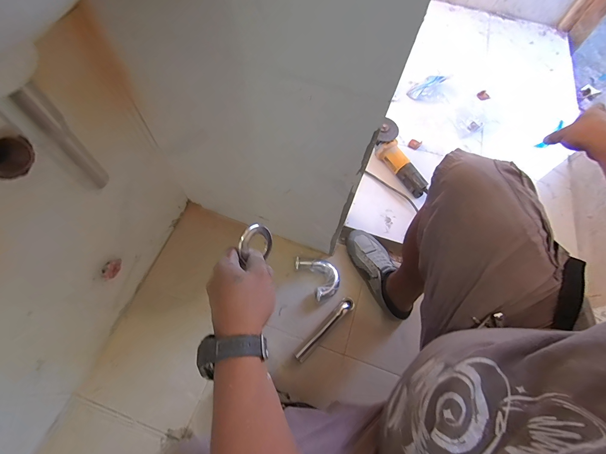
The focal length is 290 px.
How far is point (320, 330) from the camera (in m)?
0.762
